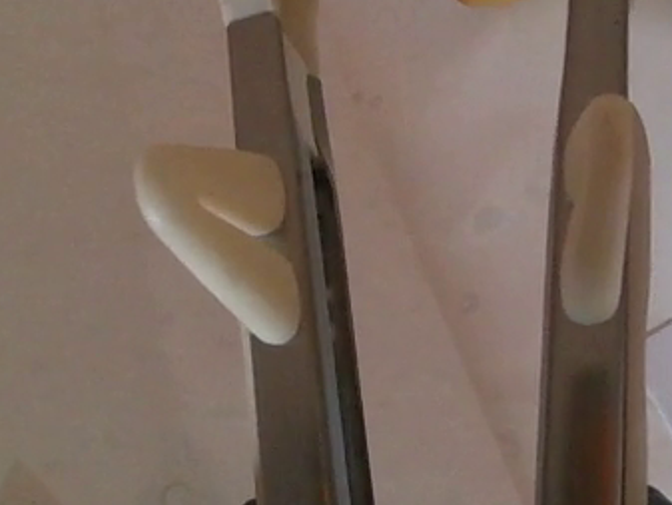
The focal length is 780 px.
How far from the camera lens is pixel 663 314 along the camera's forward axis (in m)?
0.158

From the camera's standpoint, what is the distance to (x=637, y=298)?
0.080 metres

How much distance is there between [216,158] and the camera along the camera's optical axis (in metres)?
0.082

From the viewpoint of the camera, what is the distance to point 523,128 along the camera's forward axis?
7.21 inches

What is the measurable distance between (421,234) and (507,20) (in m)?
0.074

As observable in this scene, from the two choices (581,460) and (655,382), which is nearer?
(581,460)

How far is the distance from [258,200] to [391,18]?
0.152 meters

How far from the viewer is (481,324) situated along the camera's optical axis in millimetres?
217

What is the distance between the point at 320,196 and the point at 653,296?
0.102 meters

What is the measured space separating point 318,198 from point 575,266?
2.8 cm

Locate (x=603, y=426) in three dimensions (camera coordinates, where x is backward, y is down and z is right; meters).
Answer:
(-0.075, 0.017, 0.027)

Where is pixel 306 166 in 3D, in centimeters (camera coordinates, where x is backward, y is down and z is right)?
(-8.4, -0.9, -0.3)

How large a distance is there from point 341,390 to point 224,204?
2.2 centimetres

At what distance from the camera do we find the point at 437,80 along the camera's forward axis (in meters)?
0.207

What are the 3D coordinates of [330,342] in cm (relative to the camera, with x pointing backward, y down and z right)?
(-8.0, 0.9, 0.0)

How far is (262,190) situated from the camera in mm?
82

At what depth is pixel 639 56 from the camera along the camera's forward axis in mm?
148

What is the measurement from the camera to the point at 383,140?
0.238 meters
